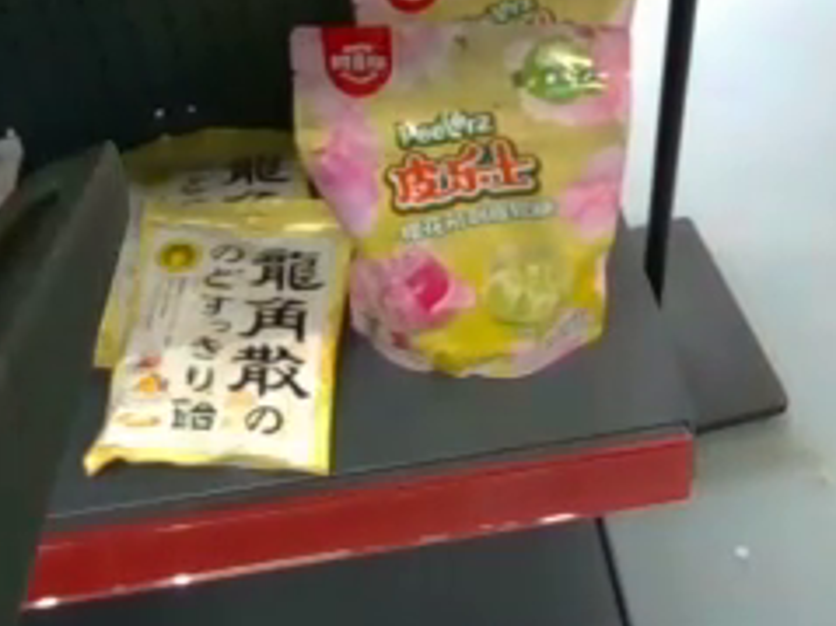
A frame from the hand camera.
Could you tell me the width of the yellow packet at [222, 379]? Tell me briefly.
Around 0.120 m, I'd say.
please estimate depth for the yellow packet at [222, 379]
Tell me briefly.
0.641 m.
